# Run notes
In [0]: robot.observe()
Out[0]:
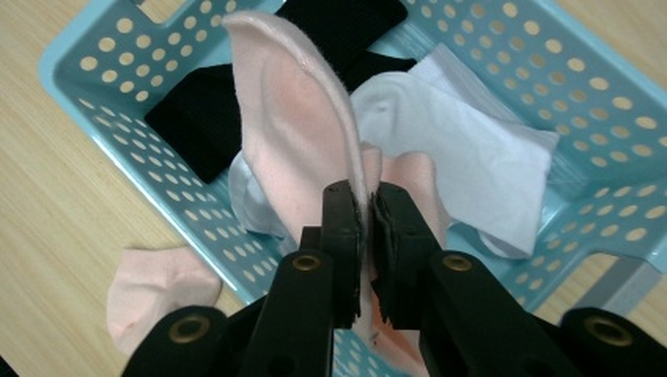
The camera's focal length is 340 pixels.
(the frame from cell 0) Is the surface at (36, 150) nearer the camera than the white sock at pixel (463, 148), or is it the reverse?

The white sock at pixel (463, 148).

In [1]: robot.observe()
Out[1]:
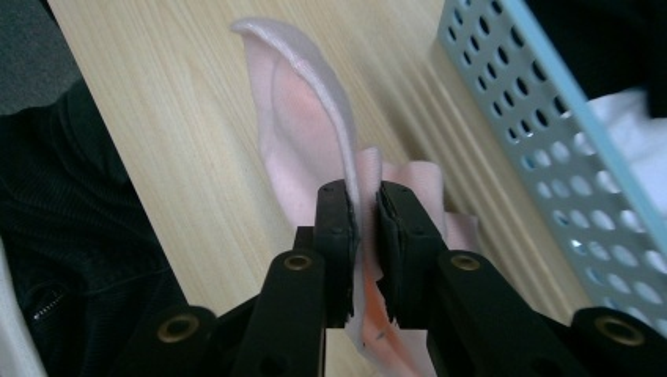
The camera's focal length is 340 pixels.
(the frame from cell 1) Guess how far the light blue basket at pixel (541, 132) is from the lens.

13.9 centimeters.

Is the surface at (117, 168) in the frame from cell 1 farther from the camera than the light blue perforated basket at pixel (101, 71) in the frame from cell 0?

Yep.

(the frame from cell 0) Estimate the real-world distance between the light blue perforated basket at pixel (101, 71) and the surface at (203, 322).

20.9 centimeters.

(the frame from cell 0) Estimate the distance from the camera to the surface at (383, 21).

24.2 centimeters.

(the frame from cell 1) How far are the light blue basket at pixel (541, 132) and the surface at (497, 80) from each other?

3.0 centimeters.

